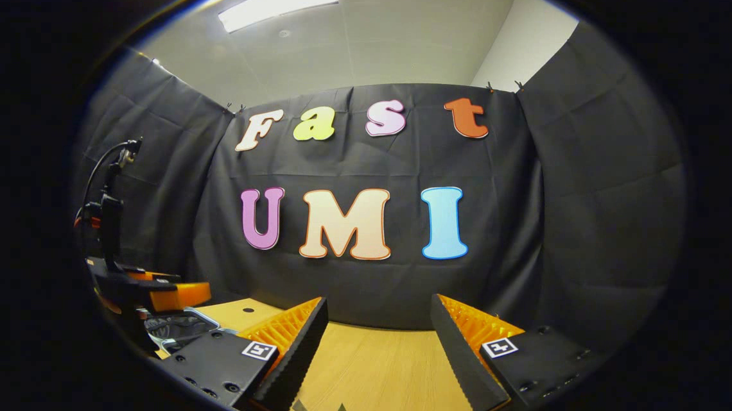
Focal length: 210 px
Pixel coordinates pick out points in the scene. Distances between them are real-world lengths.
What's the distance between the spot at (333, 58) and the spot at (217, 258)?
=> 2285 millimeters
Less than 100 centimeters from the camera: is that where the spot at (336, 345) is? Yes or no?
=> yes
